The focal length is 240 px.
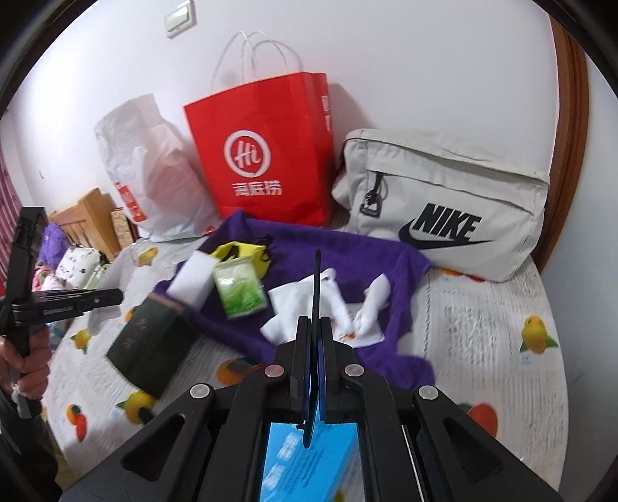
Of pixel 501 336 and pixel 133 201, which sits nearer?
pixel 501 336

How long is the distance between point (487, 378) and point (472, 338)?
0.056 metres

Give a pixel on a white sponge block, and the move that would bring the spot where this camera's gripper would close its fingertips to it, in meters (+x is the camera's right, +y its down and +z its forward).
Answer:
(193, 279), offset (-0.170, -0.013, 0.173)

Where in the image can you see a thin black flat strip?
(317,286)

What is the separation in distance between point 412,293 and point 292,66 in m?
0.436

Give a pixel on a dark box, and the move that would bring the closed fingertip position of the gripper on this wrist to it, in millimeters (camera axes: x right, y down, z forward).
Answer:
(154, 344), offset (-186, 58, 89)

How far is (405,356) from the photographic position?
20.5cm

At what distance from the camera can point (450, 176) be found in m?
0.266

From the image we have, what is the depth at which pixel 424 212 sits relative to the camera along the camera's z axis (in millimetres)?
287

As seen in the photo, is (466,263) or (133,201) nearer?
(466,263)

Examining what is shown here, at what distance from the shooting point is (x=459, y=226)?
0.897 ft

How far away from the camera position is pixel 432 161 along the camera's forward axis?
0.886 ft

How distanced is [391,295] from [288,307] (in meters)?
0.131

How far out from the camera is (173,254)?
1.436ft

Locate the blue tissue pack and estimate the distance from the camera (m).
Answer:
(305, 463), 0.127 m

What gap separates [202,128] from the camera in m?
0.332

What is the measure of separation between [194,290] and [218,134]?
0.837 ft

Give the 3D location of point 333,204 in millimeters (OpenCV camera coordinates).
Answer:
(36, -108, 428)

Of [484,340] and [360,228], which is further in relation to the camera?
[360,228]

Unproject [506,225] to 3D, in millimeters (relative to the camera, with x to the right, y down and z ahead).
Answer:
(265, -51, 246)

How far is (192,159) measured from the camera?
487mm
